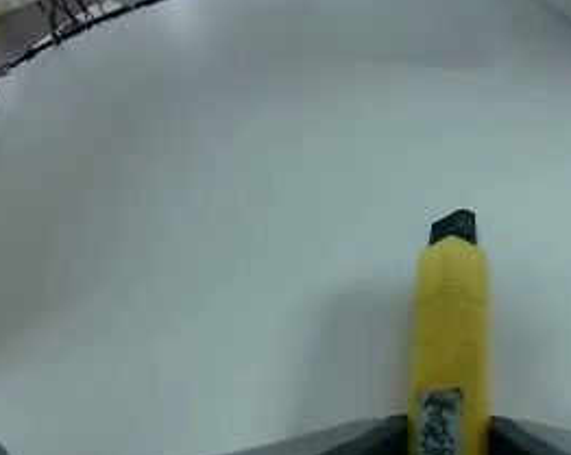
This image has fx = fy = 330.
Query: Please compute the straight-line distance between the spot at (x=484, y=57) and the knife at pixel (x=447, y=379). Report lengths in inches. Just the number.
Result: 9.9
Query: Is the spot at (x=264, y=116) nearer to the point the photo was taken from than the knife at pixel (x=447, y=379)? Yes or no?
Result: No.
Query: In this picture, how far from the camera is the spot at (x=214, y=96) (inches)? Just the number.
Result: 9.5
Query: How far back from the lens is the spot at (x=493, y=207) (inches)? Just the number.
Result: 5.7
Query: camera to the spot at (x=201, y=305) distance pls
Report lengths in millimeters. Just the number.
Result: 157
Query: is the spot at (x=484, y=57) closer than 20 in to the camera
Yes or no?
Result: Yes.
